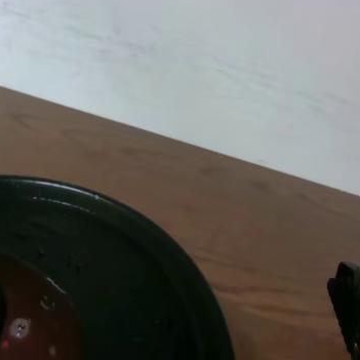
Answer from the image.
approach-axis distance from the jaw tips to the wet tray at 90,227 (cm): 23
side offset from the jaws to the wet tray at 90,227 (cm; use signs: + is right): -7
